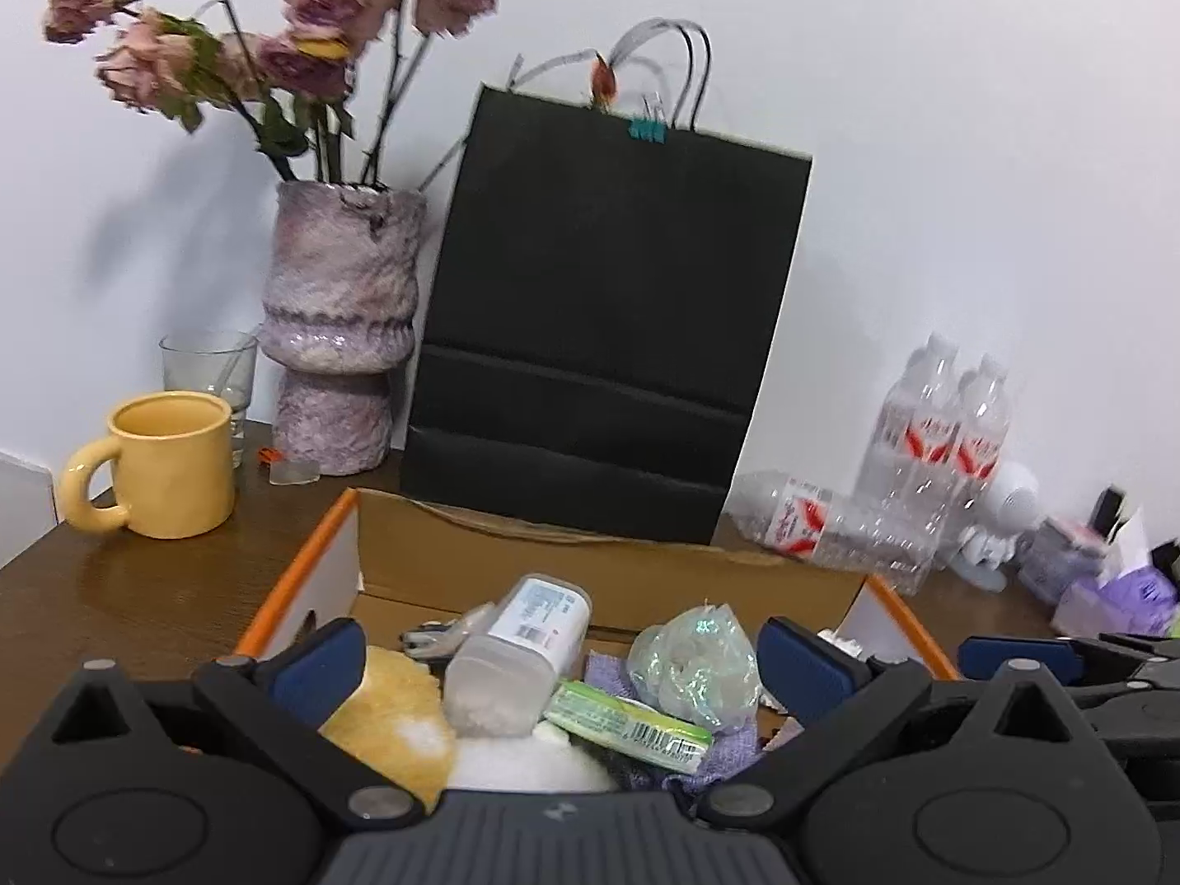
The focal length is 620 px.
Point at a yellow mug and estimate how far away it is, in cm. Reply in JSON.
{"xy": [166, 445], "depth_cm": 33.6}
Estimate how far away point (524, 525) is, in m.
0.350
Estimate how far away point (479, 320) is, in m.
0.436
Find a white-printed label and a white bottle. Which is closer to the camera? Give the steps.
White-printed label: at (546, 616), depth ≈ 27.2 cm
White bottle: at (500, 680), depth ≈ 23.9 cm
Compare the depths: 23.9 < 27.2
Closer: white bottle
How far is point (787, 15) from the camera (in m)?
0.422
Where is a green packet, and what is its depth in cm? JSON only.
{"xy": [638, 732], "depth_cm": 22.1}
